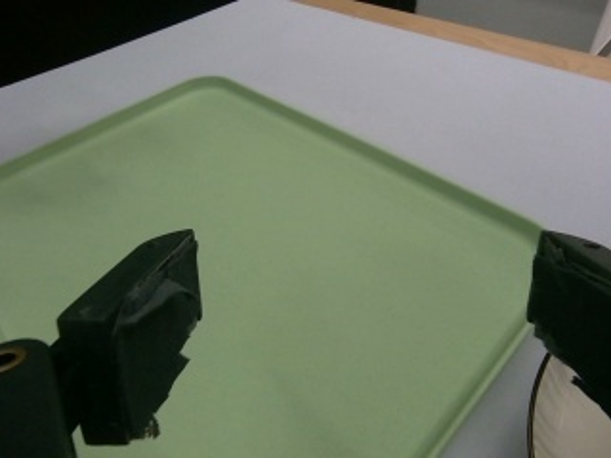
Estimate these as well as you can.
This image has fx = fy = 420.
At which pixel can you see the tray, and how far away, in centimetres? Don't guess: give None if it isn't shown.
(239, 237), 27.9 cm
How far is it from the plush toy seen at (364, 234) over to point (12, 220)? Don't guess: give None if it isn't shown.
None
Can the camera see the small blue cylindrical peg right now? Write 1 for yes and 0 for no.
0
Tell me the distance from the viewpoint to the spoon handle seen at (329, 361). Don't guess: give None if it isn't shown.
None
